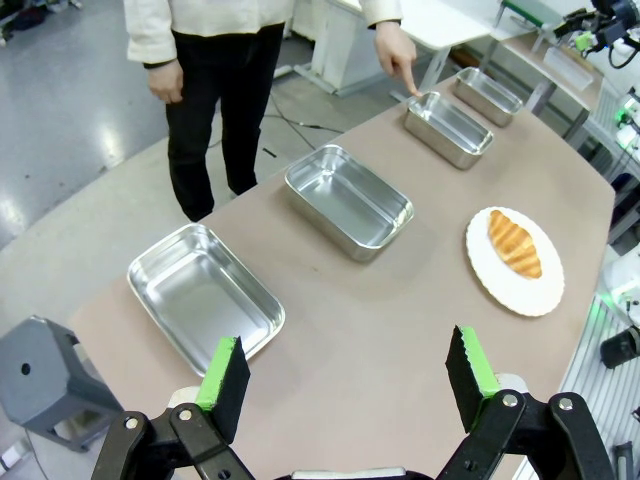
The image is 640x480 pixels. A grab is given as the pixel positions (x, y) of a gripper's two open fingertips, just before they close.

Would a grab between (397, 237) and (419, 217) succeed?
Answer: No

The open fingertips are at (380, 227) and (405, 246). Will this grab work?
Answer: Yes

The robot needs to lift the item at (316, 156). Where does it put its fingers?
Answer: [[321, 248], [332, 215]]

